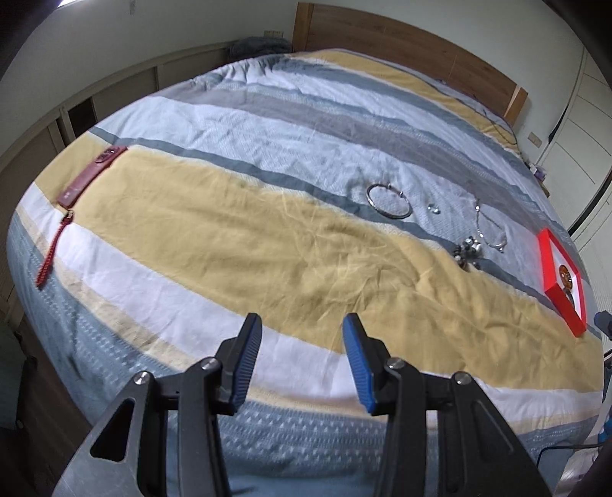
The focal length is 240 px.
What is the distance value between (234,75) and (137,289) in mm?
799

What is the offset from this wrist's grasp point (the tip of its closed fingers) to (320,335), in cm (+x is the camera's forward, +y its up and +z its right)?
(6.4, -3.3, 1.5)

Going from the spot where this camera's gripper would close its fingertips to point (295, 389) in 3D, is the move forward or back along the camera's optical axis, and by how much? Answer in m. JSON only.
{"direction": "forward", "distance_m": 0.031}

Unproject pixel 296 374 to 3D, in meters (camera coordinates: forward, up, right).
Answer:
(0.169, -0.092, -0.005)

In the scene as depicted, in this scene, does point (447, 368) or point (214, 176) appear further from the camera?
point (214, 176)

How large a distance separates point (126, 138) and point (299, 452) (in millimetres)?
549

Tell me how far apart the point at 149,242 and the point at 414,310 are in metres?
0.285

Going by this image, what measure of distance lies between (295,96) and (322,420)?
0.687m

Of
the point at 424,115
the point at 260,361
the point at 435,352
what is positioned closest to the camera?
the point at 260,361

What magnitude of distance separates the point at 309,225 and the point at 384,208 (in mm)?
116

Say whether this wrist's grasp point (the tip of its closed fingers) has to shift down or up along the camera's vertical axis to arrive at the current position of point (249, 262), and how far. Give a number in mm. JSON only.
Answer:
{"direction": "up", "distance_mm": 30}

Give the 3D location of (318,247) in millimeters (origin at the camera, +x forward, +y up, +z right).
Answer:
(244, 10, 16)

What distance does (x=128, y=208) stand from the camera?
23.0 cm

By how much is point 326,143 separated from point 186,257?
303 millimetres

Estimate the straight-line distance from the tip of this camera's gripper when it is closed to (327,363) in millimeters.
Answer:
74

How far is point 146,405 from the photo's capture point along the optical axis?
50mm

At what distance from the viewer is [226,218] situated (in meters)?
0.246

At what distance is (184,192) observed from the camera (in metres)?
0.258

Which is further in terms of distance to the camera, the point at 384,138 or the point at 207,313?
the point at 384,138

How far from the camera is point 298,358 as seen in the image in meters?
0.178

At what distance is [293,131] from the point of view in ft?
1.274

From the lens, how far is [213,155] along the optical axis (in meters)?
0.305

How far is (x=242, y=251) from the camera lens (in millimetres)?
228

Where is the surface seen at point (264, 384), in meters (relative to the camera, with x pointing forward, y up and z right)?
(0.161, -0.098, -0.030)

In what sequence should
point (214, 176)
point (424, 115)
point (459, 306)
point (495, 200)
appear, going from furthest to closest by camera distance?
1. point (424, 115)
2. point (495, 200)
3. point (214, 176)
4. point (459, 306)

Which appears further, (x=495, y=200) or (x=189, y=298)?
(x=495, y=200)

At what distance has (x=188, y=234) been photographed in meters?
0.227
